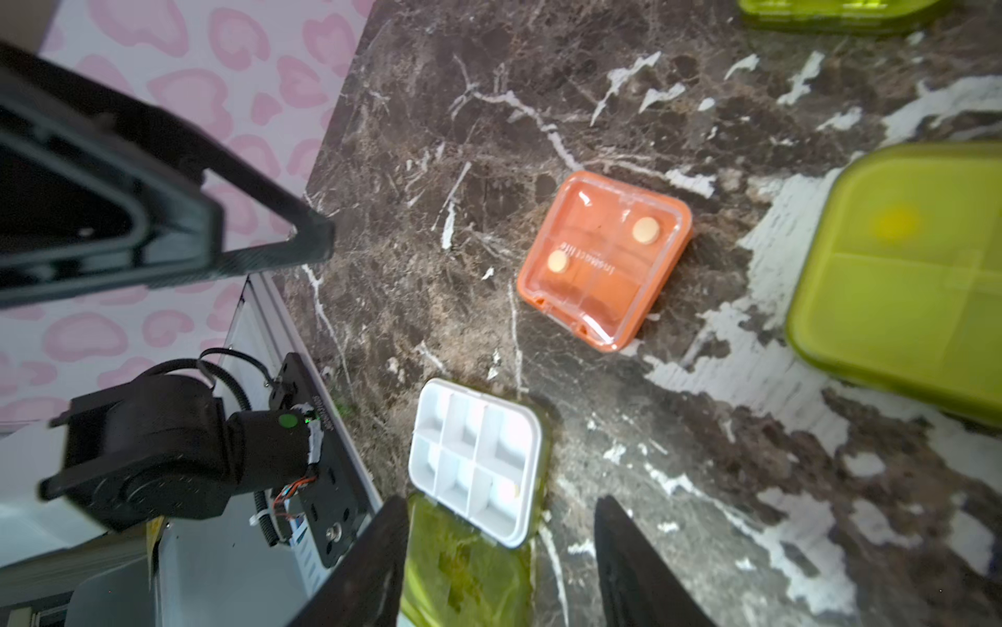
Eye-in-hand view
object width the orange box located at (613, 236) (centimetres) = 6.7
